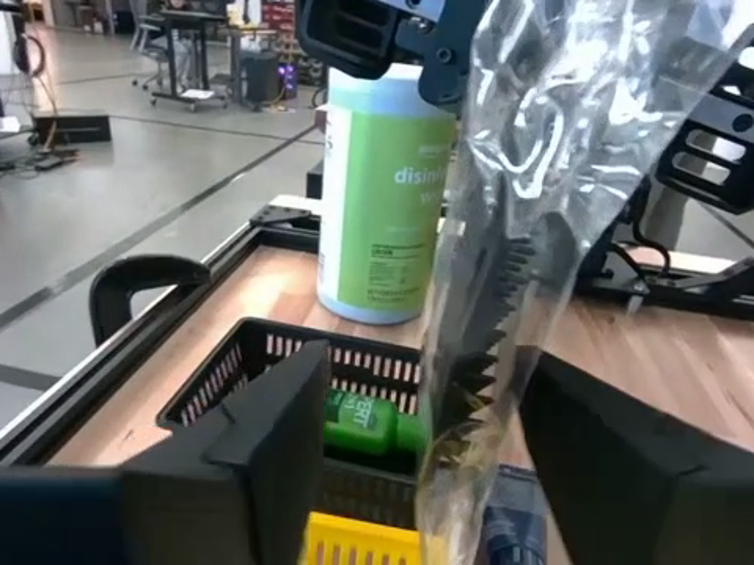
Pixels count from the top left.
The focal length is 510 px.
From the end effector fingertips to the green bottle it is 21cm.
